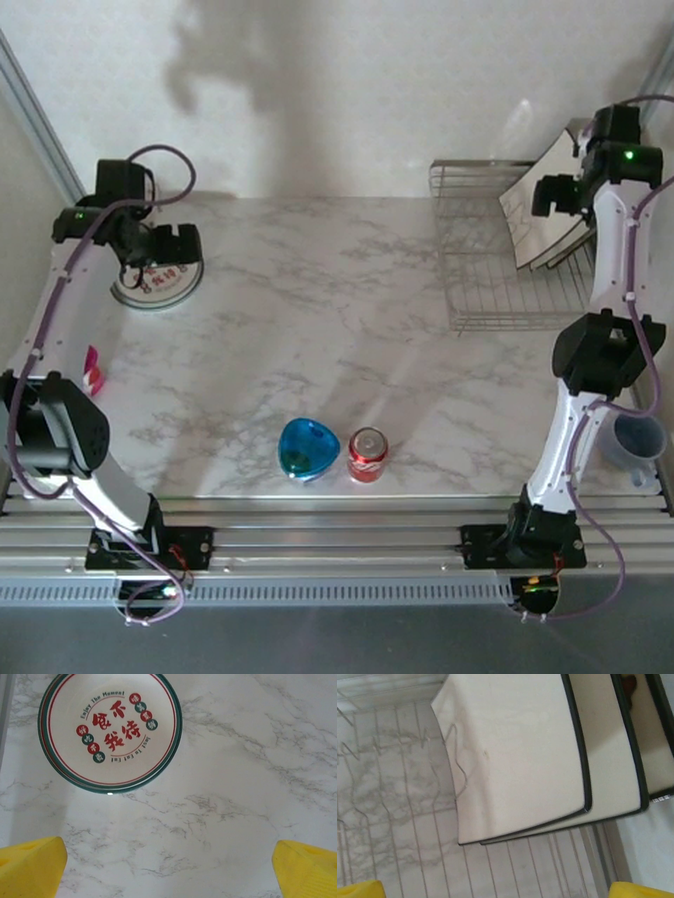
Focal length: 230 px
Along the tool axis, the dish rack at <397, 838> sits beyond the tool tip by 21.2 cm.
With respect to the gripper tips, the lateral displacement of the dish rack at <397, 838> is 14.7 cm to the left.
